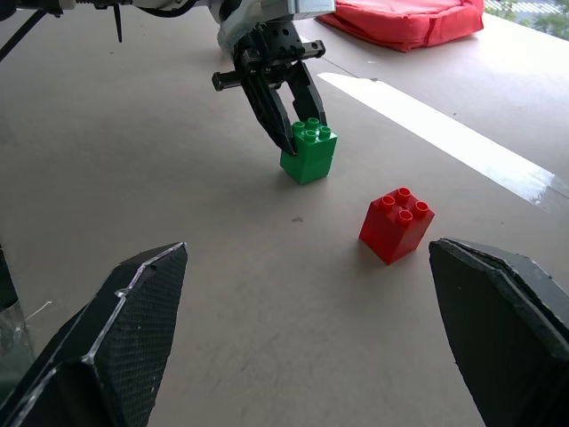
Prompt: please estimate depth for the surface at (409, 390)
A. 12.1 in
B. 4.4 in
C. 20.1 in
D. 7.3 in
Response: D. 7.3 in

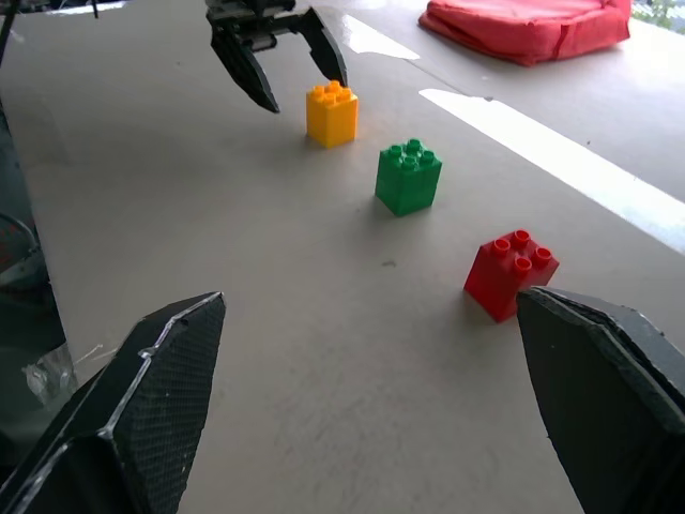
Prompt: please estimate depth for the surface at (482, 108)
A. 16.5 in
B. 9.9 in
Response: A. 16.5 in

